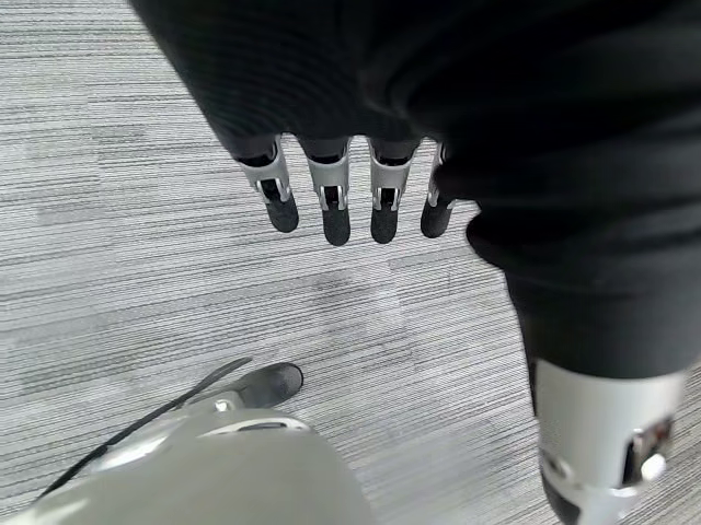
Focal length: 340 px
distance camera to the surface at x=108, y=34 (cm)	52.2
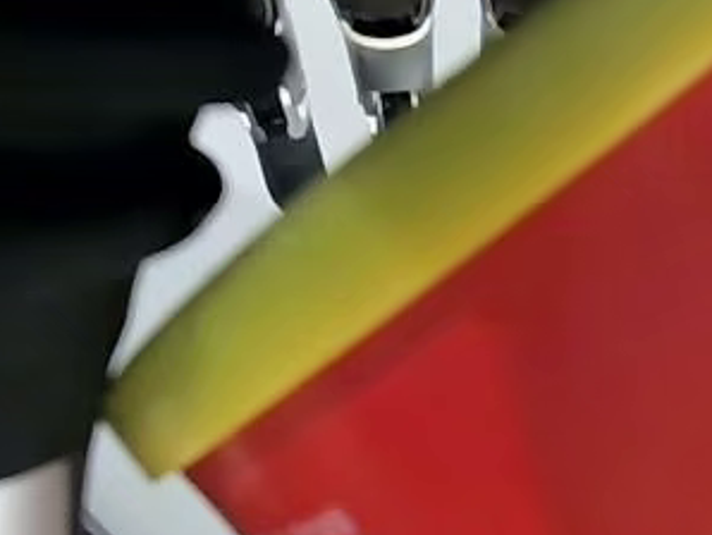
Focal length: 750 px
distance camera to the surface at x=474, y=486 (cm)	6.0
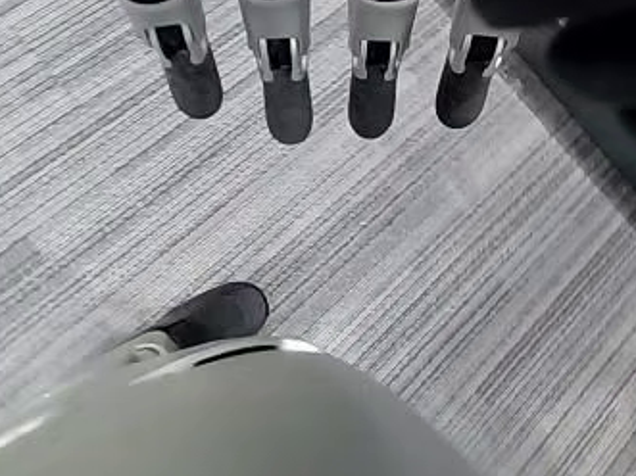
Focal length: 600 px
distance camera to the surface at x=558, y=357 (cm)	61.8
